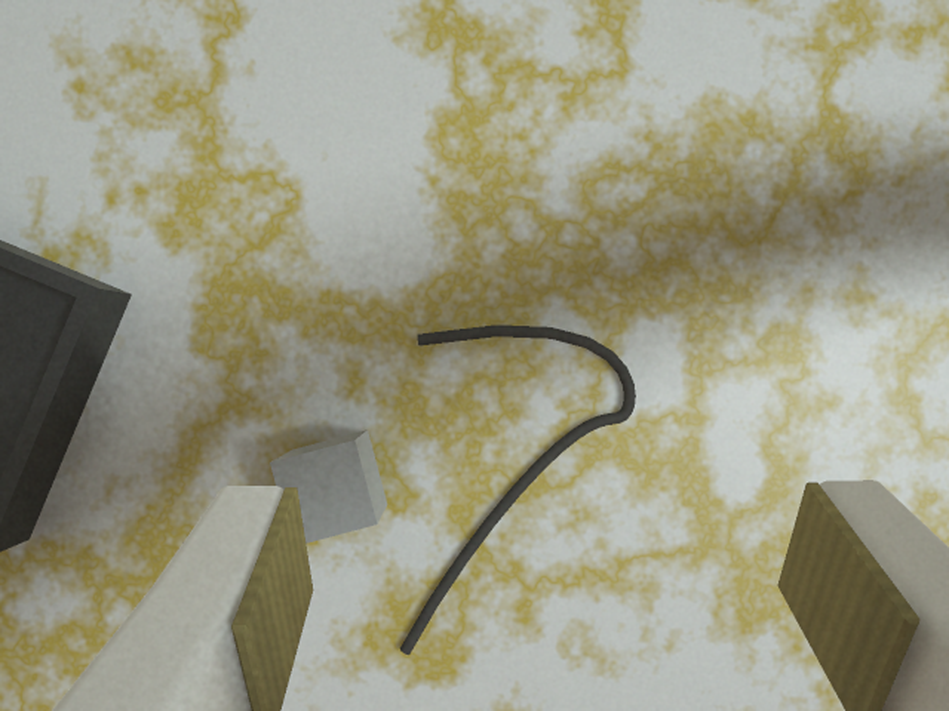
What is the projected distance from the fingertips to the block along the approach direction? Answer in inches. No need to be exact.
Answer: 4 inches
How far in the gripper's pointing direction does the surface at (711, 89) lie beyond the fingertips? Answer in inches. No need to be exact.
Answer: 8 inches
Advance the TCP 10 inches along its approach direction: would it remain short of the surface at (586, 416)? (yes/no)
Answer: no
Sideways, where's the block compared to the fingertips? Answer in inches. No need to be exact.
Answer: left by 2 inches
